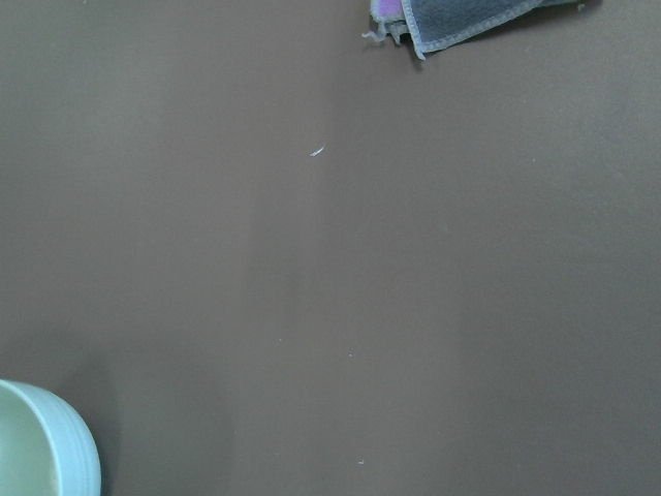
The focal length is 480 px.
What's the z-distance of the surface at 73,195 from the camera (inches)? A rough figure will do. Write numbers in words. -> Fourteen inches.
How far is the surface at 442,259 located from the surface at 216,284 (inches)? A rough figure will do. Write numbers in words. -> Six inches.
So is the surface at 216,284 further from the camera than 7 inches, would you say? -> Yes.
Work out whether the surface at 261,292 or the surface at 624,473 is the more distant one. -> The surface at 261,292.
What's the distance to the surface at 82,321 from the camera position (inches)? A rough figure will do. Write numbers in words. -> Thirteen inches.
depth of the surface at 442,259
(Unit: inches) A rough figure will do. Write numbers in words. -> Ten inches.
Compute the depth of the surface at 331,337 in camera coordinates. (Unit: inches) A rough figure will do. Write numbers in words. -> Eleven inches.
